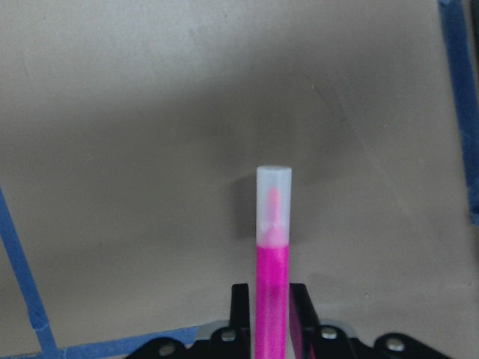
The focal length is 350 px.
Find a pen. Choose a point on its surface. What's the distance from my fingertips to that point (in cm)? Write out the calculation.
Where the fingertips would meet: at (268, 304), depth ~ 16.0 cm
Pen: at (273, 254), depth ~ 16.0 cm
Forward = object depth - fingertip depth = 16.0 - 16.0 = 0.0 cm
Right of the fingertips ~ 0.2 cm
Down from the fingertips ~ -2.3 cm
Distance = sqrt(forward**2 + right**2 + down**2) = sqrt(0.0**2 + 0.2**2 + (-2.3)**2) = 2.3 cm
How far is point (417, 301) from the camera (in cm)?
17.0
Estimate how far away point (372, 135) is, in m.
0.159
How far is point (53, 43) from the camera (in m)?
0.167
